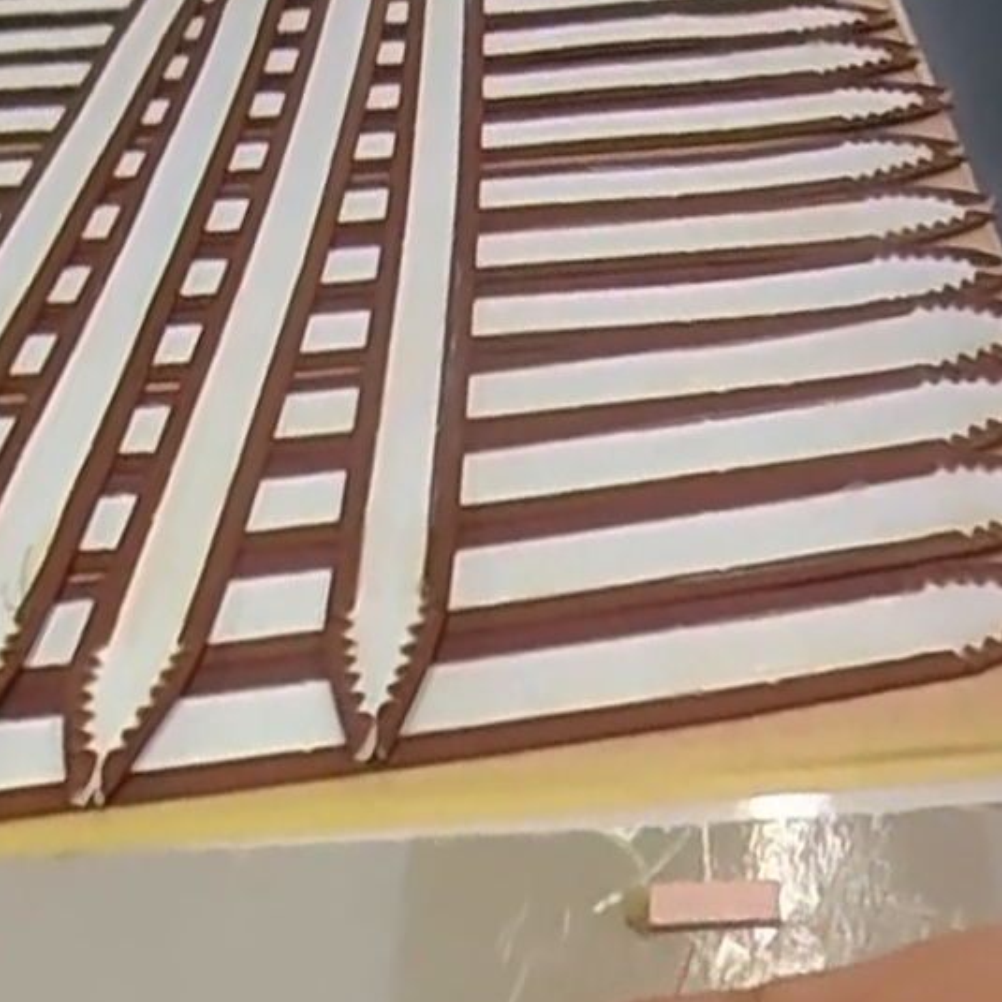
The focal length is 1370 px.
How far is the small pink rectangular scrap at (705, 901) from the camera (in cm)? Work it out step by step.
Edge pixels: (645, 906), (782, 903)
True size: about 3.1 cm
Apparent size = sqrt((782 - 645)^2 + (906 - 903)^2) = 137 px
Depth = focal length * true size / apparent size = 1370 * 3.1 / 137 = 31.0 cm
